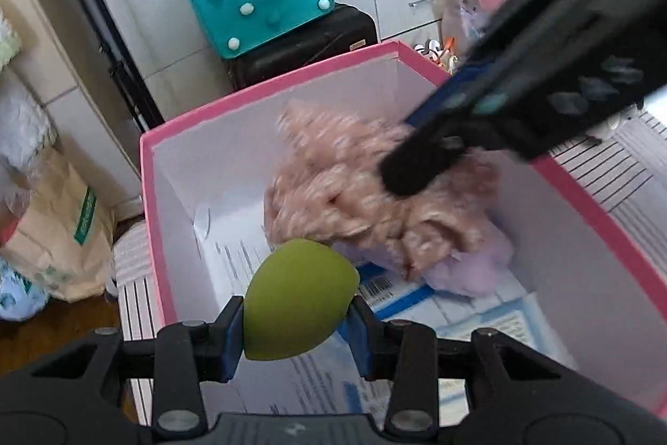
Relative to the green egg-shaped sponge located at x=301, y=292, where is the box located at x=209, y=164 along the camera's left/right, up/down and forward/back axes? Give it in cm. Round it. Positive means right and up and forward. [-7, 6, 15]
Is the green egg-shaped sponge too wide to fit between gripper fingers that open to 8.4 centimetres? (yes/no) No
